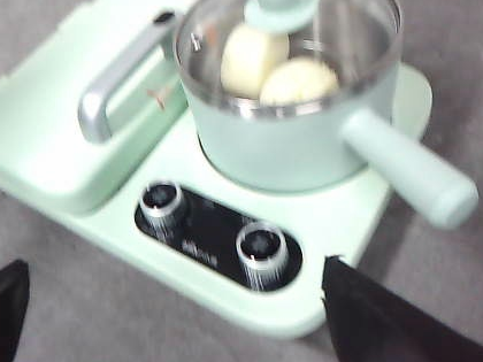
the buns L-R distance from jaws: 76 mm to the right
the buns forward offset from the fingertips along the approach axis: 266 mm
